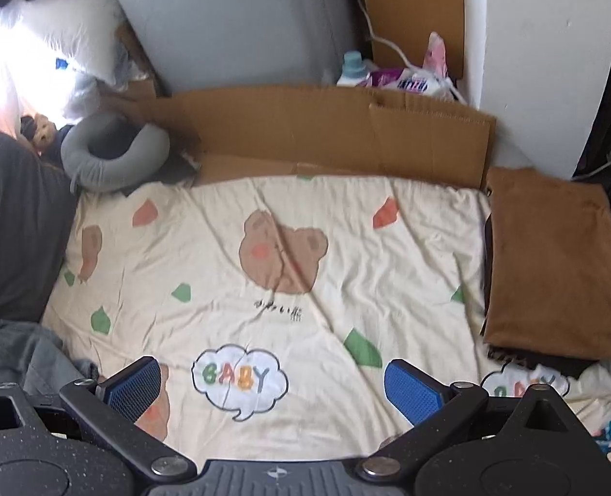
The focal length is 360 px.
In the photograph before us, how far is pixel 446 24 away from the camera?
2.369 feet

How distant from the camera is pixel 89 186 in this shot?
795mm

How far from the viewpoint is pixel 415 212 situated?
710 mm

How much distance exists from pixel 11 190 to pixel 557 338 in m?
1.175

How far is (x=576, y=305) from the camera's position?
0.450 meters

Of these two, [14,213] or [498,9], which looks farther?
[14,213]

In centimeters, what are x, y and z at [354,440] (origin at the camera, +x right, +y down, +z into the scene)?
(8.0, 29.6, 50.0)

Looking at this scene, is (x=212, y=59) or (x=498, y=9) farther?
(x=212, y=59)

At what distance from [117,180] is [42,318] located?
16.67 inches

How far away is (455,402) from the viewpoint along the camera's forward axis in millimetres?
76

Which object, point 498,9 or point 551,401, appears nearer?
point 551,401

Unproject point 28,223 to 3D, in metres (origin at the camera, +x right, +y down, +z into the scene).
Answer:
(-0.692, -0.076, 0.708)

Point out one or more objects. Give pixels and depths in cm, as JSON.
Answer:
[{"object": "folded brown garment", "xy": [548, 262], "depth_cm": 48.0}, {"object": "sheet", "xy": [331, 287], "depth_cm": 66.0}]

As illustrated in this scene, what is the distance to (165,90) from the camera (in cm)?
85.7

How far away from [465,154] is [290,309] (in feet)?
1.491

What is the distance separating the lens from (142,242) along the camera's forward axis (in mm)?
797

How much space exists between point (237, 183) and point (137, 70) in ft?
1.364

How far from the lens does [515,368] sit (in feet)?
1.639
